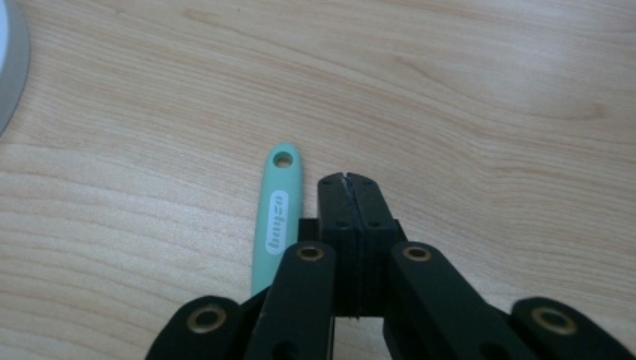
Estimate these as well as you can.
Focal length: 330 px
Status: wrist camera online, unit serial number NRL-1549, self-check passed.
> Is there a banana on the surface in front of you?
No, there is no banana in view.
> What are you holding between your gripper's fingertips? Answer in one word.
Nothing
> From the camera's point of view, is point (306, 203) or point (399, 66) farther away?
point (399, 66)
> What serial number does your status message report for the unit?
NRL-1549
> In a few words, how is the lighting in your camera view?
Soft and somewhat dim
